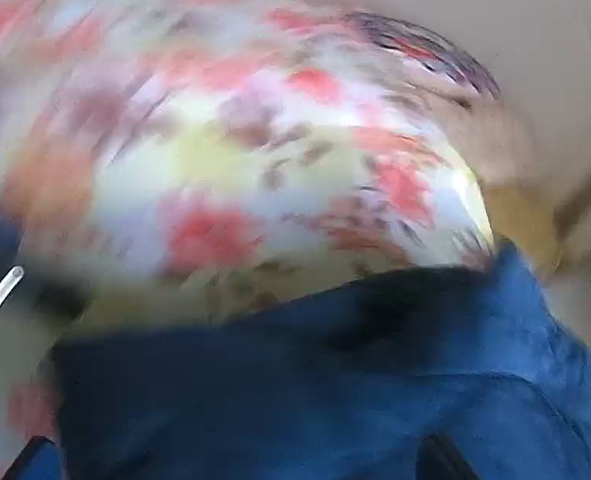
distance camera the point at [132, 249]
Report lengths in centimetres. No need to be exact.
29 cm
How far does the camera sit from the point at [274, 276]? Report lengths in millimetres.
323 mm
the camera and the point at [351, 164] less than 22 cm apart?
No
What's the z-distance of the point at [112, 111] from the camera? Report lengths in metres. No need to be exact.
0.32 m
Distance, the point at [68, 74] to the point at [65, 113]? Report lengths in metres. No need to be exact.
0.04 m
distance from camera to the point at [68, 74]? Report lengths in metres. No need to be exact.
0.31 m
